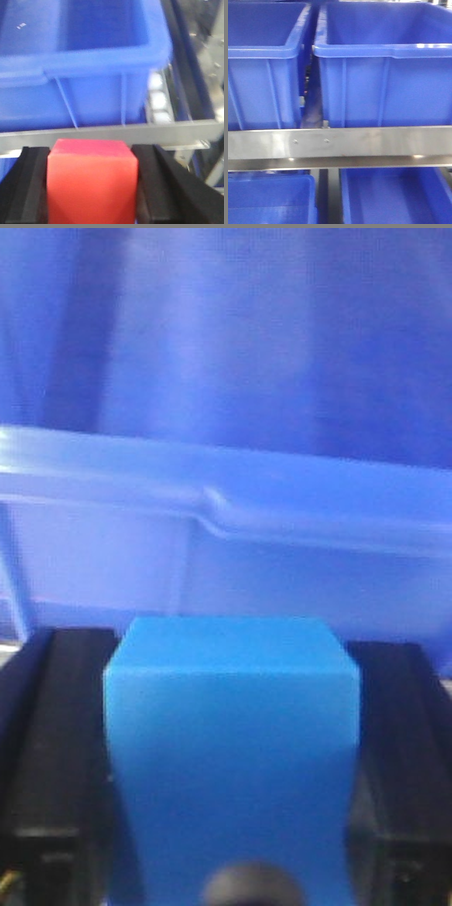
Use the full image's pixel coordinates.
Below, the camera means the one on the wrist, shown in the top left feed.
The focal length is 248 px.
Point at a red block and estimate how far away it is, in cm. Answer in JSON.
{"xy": [91, 179], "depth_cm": 9.5}
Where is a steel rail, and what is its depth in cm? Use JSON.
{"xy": [80, 133], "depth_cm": 35.7}
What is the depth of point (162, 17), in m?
0.242
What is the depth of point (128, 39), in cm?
45.3
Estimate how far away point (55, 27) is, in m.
0.496
